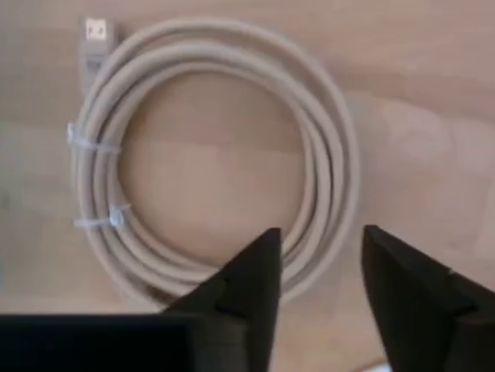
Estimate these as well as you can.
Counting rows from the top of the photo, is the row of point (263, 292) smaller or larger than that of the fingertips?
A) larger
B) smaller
A)
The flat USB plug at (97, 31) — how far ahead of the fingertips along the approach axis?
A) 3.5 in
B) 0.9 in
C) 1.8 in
A)
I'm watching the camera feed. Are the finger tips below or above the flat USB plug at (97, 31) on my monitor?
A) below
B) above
A)
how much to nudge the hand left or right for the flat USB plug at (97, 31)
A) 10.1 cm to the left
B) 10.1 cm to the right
A)
